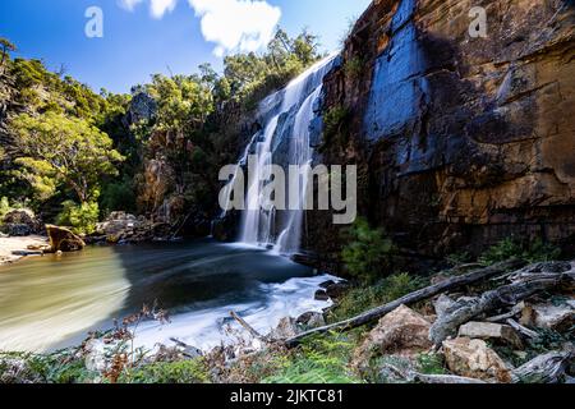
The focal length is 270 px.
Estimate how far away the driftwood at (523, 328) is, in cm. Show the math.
Endpoints: (506, 320), (538, 338)
Physical size ~ 34.4 cm
Size in pixels = sqrt((538 - 506)**2 + (338 - 320)**2) = 37 px
Depth = focal length * physical size / size in pixels = 270 * 34.4 / 37 = 251.0 cm
